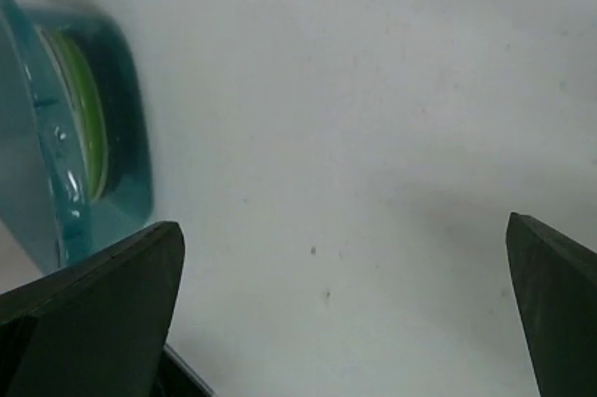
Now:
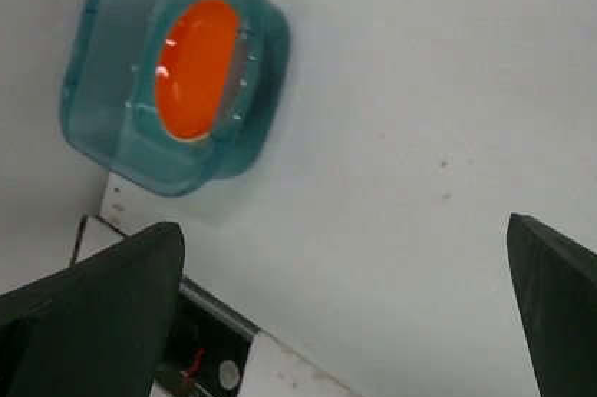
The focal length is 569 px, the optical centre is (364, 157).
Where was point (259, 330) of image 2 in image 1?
[213, 393]
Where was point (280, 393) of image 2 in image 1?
out of view
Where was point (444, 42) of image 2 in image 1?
[271, 77]
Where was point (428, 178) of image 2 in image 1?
[303, 266]
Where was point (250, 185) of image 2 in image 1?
hidden
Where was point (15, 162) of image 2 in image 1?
out of view
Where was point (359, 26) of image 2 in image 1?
[185, 46]
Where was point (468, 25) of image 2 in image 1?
[290, 52]
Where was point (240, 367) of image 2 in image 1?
out of view
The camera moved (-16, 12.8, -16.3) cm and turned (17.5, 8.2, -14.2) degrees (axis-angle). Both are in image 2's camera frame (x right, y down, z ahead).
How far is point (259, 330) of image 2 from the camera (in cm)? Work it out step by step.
Same point in image 1: (213, 393)
Lens distortion: small
Without the rotation = (213, 393) rotated by (-17.5, -8.2, 14.2) degrees = (-13, 586)
Parallax in x = -13 − 259 = -272 px
Pixels from centre = -13 − 364 = -377 px
Depth = (focal length × move right − pixels from centre × move ahead) / parallax = (569 × (-16) − (-377) × (-16.3)) / (-272) = (-9104 − 6145.1) / (-272) = -15249.1 / (-272) = 56.1 cm
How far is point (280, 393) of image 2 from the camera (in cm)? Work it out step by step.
Same point in image 1: out of view, so can't triangulate
Estimated depth ≈ 52.5 cm
